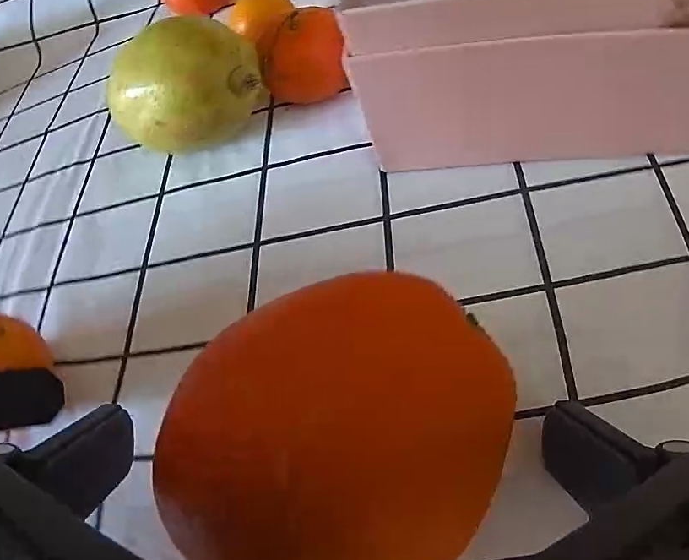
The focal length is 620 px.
How far into the scene is the point at (x=359, y=362), counting from the camera?

112 mm

How far into the scene is the point at (x=216, y=185), counting from the camera?

254 mm

How far into the scene is the point at (x=191, y=170), counting from the camera?

265 mm

How far into the scene is the point at (x=9, y=136), counting from the camera?

346 mm

How far into the scene is the point at (x=23, y=528), counting from the camera?

64 mm

How far into the scene is the point at (x=636, y=49), counting from the camera?

166 mm

Please report the distance between the lens and the point at (x=100, y=131).

310 mm

